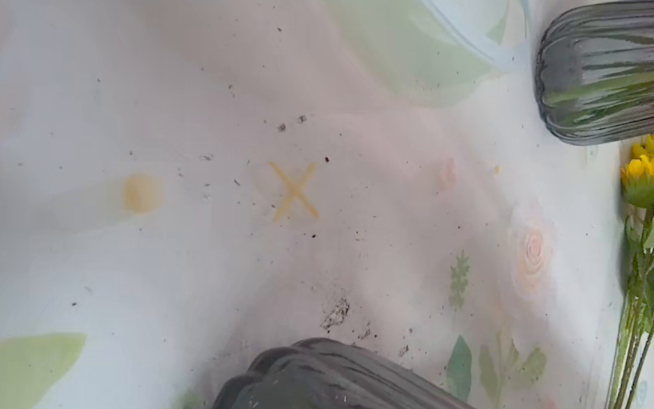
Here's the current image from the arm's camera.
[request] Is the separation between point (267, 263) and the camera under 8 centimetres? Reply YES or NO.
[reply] NO
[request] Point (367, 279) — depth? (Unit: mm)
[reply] 233
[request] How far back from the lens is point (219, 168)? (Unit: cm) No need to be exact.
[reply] 18
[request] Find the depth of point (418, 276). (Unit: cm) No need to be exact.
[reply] 26
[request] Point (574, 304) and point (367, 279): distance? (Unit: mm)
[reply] 291
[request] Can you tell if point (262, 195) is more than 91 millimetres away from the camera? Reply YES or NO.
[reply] YES
